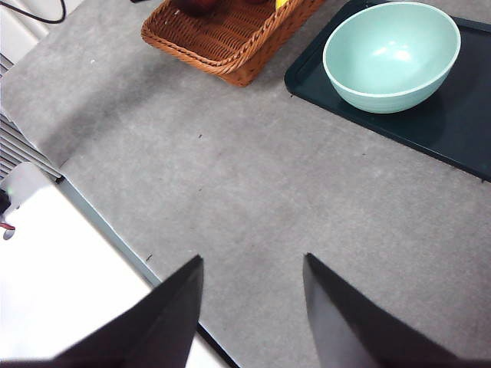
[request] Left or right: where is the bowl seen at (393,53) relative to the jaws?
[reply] right
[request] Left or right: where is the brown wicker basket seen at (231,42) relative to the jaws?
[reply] left
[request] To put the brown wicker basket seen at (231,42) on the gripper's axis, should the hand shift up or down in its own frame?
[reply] up
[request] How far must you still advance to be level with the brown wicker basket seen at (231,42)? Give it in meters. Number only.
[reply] 0.419
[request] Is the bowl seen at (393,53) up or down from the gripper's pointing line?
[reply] up
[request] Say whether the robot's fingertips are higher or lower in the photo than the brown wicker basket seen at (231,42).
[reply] lower
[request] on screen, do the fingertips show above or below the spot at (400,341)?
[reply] above
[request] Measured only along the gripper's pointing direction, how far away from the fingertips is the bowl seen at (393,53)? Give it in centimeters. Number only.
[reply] 29.8
